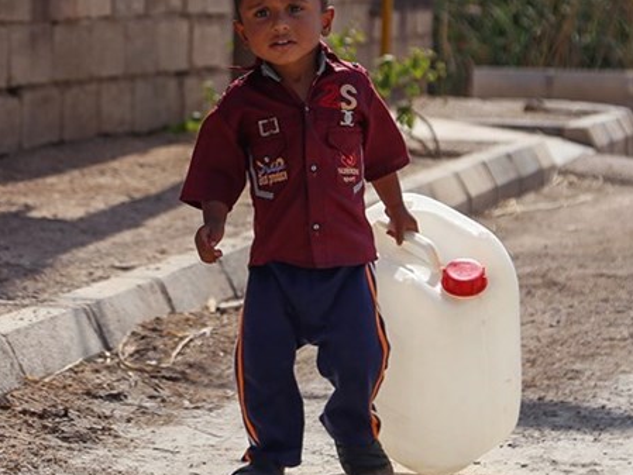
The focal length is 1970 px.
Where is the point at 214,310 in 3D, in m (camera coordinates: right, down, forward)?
(-0.37, 0.27, 7.21)

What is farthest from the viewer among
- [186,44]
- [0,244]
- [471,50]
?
[471,50]

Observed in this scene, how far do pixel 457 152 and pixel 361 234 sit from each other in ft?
21.8

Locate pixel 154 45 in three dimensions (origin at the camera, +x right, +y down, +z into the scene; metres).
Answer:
(-0.94, -1.12, 11.46)

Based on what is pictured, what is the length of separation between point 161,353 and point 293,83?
1875mm

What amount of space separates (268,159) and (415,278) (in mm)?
507

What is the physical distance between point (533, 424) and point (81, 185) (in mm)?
4048

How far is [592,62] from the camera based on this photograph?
18.0 metres

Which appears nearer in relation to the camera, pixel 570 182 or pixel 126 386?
pixel 126 386

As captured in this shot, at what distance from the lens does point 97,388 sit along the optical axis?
598 centimetres

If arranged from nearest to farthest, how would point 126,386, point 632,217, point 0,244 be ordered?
point 126,386 < point 0,244 < point 632,217

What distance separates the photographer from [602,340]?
7.01 meters

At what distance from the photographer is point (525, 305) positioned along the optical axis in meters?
7.64

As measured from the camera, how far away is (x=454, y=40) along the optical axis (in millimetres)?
17802

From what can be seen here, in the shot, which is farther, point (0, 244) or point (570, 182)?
point (570, 182)

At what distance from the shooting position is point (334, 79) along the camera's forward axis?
16.0ft

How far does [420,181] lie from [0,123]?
7.11 feet

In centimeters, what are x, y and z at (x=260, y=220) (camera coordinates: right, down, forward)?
(-14, -4, 487)

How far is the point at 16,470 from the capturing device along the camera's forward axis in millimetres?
5014

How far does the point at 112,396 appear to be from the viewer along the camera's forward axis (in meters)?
5.94

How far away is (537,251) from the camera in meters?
8.94

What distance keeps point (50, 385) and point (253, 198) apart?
4.11ft
